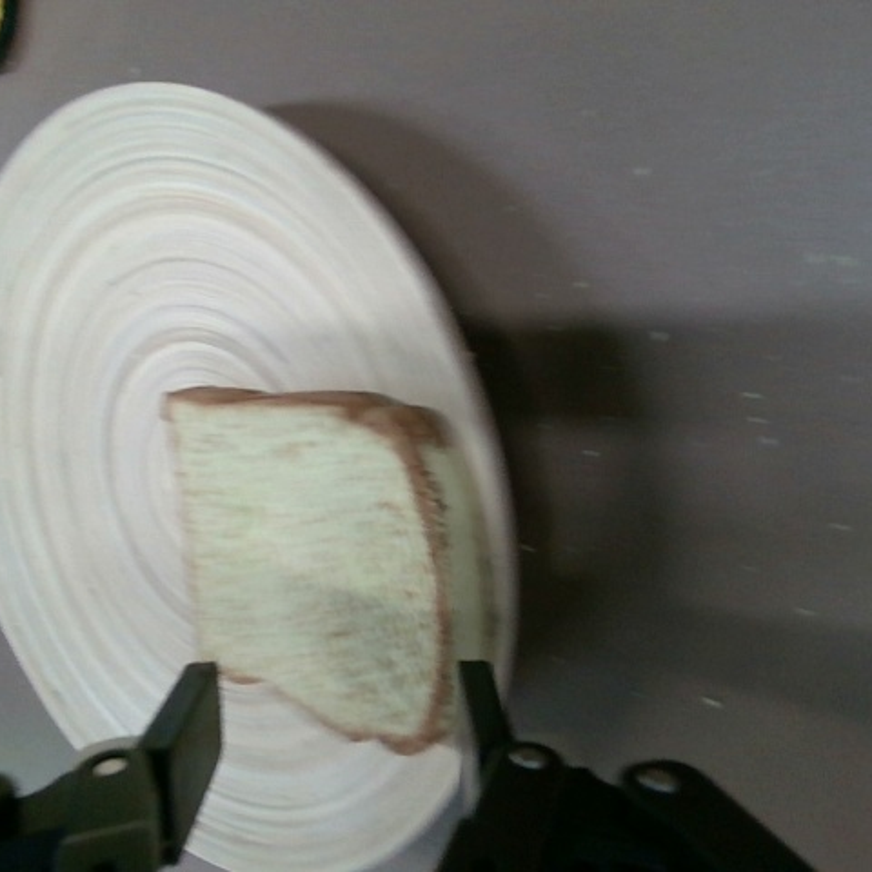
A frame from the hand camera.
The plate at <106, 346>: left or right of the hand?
It's left for the plate at <106, 346>.
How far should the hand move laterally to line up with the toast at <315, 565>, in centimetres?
Around 1.0 centimetres left.
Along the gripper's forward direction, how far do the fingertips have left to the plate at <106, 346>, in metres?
0.154 metres or so.
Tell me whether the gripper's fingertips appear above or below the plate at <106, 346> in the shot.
The gripper's fingertips appear below the plate at <106, 346> in the shot.
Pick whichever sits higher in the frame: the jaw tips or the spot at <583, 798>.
In the frame, the jaw tips appear higher than the spot at <583, 798>.
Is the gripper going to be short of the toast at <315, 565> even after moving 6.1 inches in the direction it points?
No.
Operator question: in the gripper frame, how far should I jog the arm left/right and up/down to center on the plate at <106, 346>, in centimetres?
Move the gripper 10.8 centimetres left and 8.3 centimetres up.
